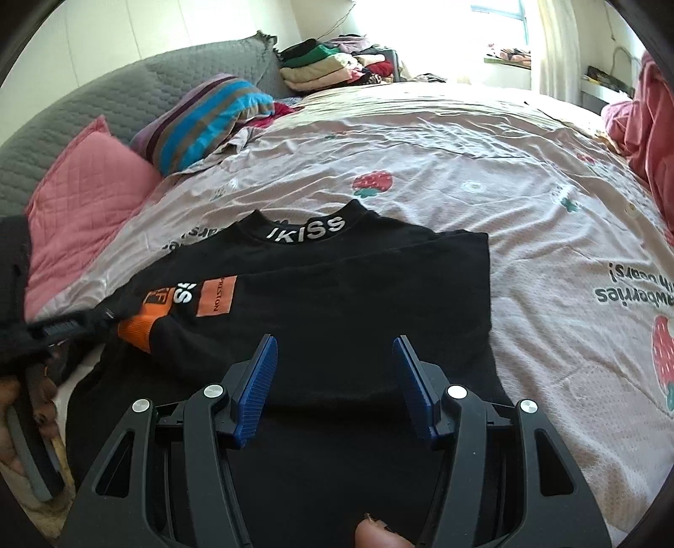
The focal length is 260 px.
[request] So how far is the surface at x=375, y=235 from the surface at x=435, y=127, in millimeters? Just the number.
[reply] 395
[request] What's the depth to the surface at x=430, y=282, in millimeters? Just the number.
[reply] 196
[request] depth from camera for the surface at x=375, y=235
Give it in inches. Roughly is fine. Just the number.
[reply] 10
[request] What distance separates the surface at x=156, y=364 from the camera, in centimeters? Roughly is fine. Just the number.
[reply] 19
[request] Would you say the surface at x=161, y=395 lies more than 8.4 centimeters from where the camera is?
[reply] Yes
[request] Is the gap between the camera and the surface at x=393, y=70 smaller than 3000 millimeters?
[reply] Yes
